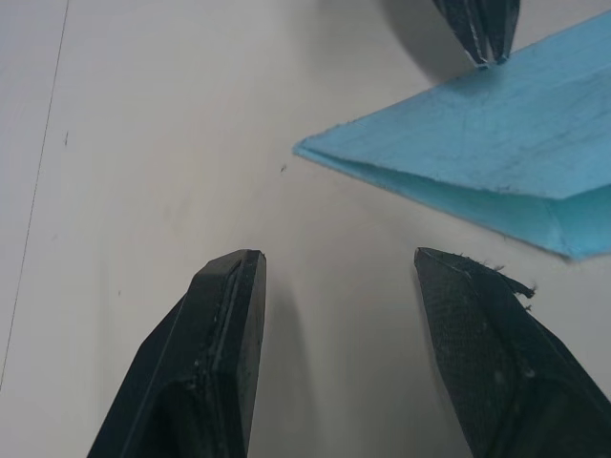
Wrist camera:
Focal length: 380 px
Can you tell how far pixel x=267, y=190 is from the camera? 14.4 cm
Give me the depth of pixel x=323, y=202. 13.2 cm
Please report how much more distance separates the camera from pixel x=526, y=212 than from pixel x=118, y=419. 4.4 cm
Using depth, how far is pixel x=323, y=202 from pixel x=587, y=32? 9.4 cm
